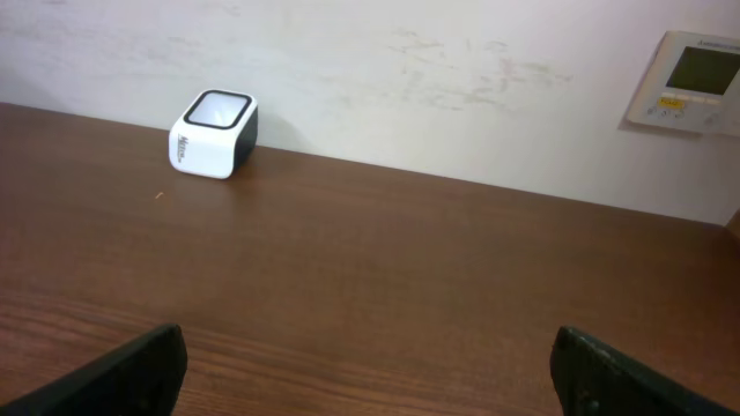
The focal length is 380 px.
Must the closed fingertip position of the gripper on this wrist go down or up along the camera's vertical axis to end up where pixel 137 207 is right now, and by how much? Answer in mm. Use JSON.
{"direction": "up", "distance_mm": 34}

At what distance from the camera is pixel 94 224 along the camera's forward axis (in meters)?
0.390

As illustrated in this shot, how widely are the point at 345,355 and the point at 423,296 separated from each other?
0.354 feet

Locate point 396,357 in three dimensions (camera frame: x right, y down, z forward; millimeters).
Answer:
(24, 121, 300)

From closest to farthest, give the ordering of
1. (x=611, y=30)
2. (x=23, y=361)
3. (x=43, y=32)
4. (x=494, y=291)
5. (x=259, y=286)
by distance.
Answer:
(x=23, y=361)
(x=259, y=286)
(x=494, y=291)
(x=611, y=30)
(x=43, y=32)

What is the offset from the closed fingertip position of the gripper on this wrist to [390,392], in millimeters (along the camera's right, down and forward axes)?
(17, 101, 177)

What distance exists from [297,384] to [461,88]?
18.02 inches

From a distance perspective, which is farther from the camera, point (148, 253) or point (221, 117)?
point (221, 117)

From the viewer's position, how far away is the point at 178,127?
49.3cm

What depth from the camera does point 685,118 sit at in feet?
1.743

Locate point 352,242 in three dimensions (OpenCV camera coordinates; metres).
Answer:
(-0.017, 0.040, 0.430)

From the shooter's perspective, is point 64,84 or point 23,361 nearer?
point 23,361

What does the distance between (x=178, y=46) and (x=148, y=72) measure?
0.071 m

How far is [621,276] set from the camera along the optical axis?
1.472 feet

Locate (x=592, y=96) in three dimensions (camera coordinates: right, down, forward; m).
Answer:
(0.327, -0.160, 0.539)

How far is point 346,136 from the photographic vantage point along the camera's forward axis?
611 mm

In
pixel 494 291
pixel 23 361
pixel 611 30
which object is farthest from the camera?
pixel 611 30

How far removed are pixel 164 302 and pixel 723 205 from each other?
0.799 m

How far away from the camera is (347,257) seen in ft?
1.327

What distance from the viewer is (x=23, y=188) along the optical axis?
1.403 ft

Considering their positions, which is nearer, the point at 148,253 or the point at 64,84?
the point at 148,253

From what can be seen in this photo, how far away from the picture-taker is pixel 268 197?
19.35 inches

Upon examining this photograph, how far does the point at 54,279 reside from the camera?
0.319 metres

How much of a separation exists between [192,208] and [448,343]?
32.2cm

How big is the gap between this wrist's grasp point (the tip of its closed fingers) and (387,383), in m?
0.208

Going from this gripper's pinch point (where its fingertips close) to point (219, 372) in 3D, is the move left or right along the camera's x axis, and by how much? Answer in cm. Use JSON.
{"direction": "left", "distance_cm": 10.5}

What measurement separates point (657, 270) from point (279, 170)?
1.720 feet
